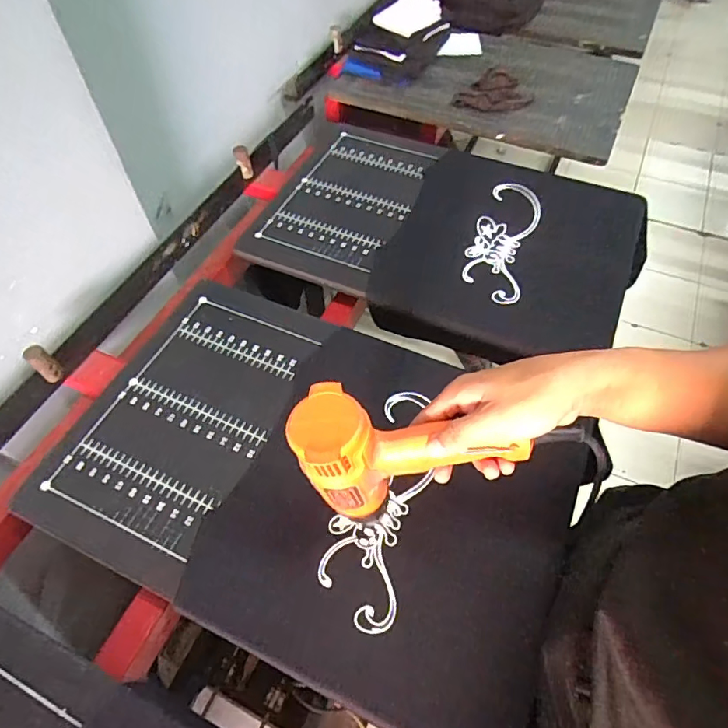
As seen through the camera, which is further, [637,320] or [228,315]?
[637,320]

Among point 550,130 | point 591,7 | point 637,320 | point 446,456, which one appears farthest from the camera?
point 637,320

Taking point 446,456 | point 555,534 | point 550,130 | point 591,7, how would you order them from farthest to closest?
point 591,7
point 550,130
point 555,534
point 446,456

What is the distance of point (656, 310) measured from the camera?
1950 millimetres

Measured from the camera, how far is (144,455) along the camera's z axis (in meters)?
0.62

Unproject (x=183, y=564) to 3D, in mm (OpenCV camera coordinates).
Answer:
(-195, 217, 541)

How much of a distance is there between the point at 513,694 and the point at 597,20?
1.55 m

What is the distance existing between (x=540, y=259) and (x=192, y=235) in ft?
1.94

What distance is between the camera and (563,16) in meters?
1.30

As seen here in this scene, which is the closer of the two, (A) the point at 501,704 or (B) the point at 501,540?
(A) the point at 501,704

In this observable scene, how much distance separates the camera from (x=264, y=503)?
22.97 inches

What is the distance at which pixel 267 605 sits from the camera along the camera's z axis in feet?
1.69

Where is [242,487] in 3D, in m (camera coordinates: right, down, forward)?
(-0.145, 0.147, 0.593)

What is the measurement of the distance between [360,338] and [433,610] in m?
0.36

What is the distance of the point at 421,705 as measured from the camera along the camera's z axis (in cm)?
47.1

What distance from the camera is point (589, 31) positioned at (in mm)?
1271

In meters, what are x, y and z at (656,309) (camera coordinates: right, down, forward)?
(1.141, -0.211, 1.950)

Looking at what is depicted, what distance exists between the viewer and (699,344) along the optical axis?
1905 mm

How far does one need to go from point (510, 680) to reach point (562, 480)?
0.21m

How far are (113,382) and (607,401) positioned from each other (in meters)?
0.61

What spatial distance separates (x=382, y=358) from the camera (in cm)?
68.9

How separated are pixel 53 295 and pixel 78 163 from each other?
7.49 inches

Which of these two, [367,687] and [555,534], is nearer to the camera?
[367,687]
